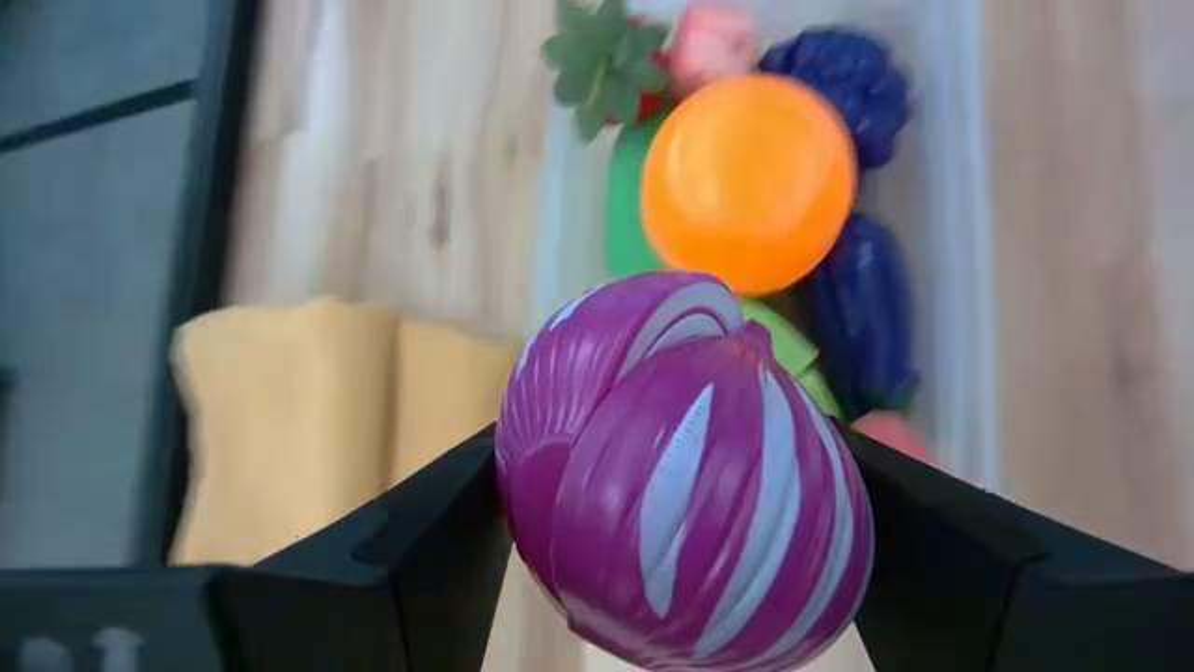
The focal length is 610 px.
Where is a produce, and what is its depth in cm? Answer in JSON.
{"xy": [681, 484], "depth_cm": 6.4}
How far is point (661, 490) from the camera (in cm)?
6.4
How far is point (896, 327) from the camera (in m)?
0.162
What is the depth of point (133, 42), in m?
1.979
